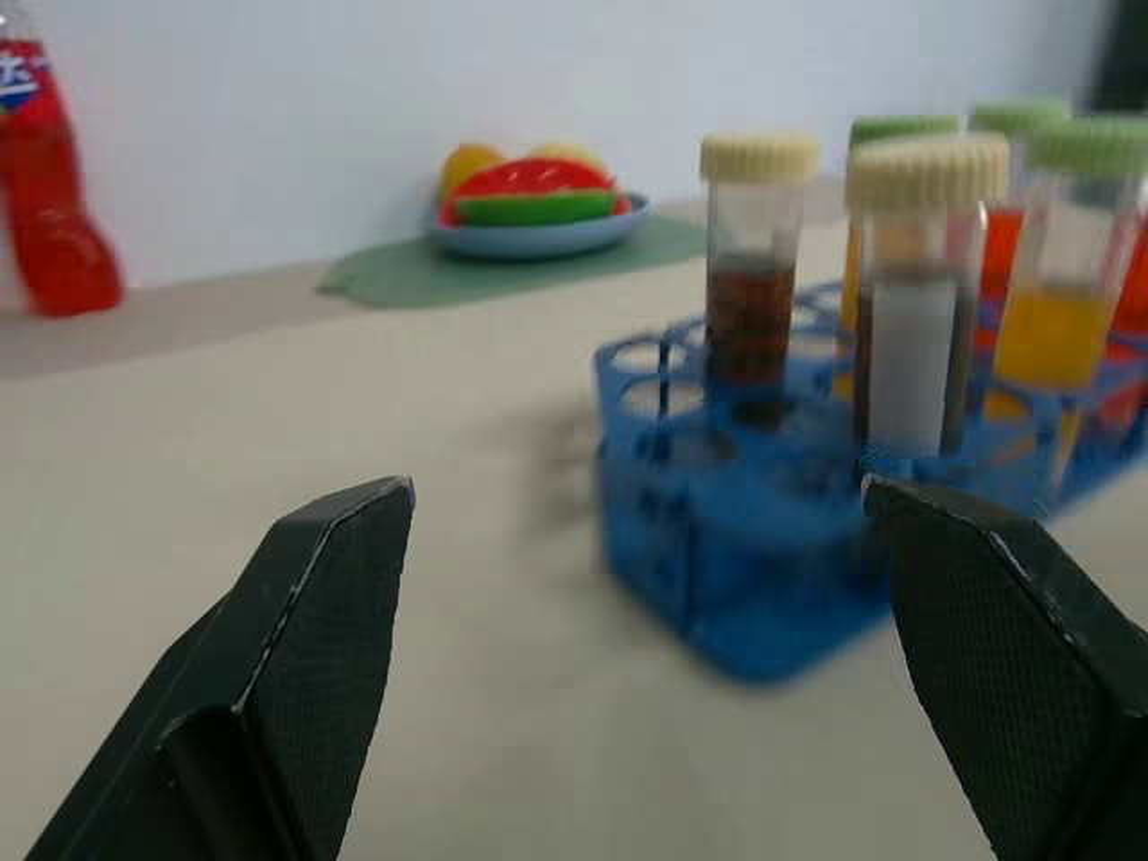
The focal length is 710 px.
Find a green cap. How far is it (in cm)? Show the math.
Location: (1095, 144)
Edge pixels: (1087, 117), (1087, 174)
Size in the image = 174 - 117 = 57 px
Physical size: about 1.6 cm
Depth = focal length * physical size / size in the image = 710 * 1.6 / 57 = 19.9 cm
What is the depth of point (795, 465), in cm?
20.0
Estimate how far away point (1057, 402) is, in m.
0.219
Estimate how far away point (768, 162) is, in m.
0.211
